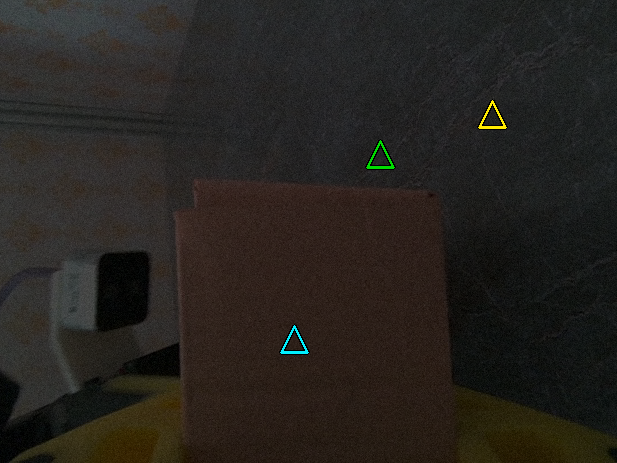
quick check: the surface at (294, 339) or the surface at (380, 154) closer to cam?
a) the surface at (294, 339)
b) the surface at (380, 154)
a
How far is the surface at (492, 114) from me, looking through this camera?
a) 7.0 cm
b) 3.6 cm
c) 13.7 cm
c
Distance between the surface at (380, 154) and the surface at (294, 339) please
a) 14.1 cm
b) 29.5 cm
a
